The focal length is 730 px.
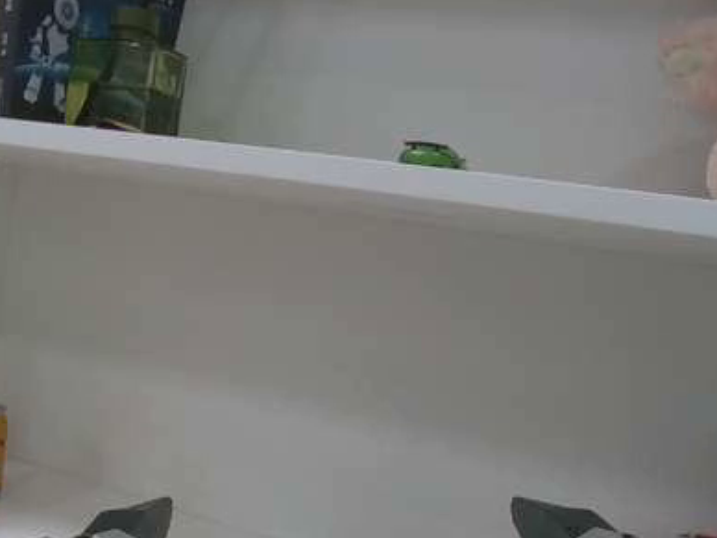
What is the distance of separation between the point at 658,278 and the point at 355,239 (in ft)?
0.84

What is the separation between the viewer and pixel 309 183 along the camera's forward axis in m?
0.44

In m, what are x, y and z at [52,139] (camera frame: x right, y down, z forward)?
(-0.207, -0.088, 0.489)

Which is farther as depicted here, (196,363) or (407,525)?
(196,363)

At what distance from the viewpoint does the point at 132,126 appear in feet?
1.96

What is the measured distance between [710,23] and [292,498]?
50.8cm

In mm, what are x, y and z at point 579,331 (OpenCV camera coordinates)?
(183, 54, 619)

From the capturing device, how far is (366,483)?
0.66m

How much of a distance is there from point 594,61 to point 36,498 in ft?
2.12

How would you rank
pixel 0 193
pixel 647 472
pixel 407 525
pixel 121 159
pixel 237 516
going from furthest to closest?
pixel 0 193, pixel 237 516, pixel 407 525, pixel 647 472, pixel 121 159

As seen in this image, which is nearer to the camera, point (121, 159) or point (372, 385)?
point (121, 159)

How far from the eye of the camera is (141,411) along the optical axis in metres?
0.73

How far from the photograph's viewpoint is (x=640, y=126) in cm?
60.9

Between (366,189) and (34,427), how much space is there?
55.0cm

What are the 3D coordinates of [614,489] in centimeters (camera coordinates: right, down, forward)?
(21.3, 18.4, 60.6)

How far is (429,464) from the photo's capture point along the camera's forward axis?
2.129 ft

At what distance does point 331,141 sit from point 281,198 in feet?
0.34

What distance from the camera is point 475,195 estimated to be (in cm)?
40.7

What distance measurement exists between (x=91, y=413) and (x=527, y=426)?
45.0 centimetres

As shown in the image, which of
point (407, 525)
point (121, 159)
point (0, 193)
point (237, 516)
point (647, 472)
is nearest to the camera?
point (121, 159)

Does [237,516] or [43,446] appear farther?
[43,446]

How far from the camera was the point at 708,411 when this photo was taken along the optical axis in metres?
0.59

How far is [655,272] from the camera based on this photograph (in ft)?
1.98
